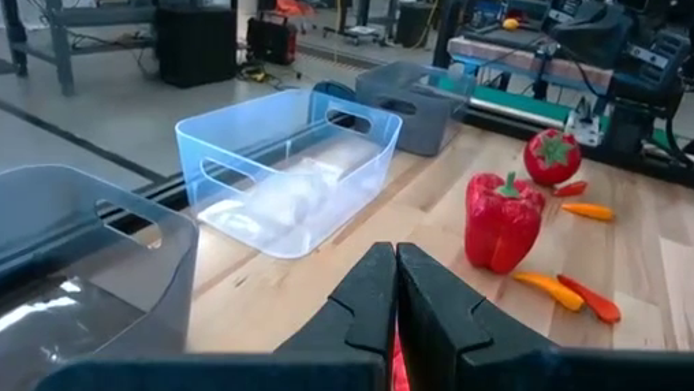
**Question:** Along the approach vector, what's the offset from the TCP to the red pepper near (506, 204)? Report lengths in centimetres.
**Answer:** 22.7 cm

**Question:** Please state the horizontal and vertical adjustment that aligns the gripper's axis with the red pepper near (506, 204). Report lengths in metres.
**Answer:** 0.106 m to the right and 0.076 m down

